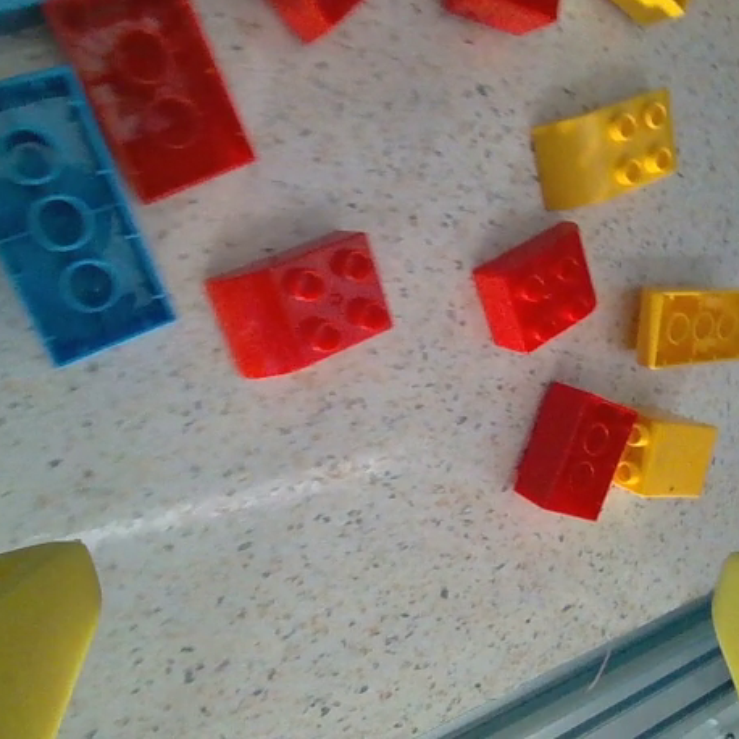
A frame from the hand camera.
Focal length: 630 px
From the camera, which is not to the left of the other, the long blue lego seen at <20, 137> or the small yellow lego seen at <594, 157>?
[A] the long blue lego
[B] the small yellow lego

[B] the small yellow lego

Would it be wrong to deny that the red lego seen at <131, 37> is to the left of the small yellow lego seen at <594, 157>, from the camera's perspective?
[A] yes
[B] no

[A] yes

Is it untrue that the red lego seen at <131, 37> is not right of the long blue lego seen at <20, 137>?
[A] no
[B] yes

[B] yes

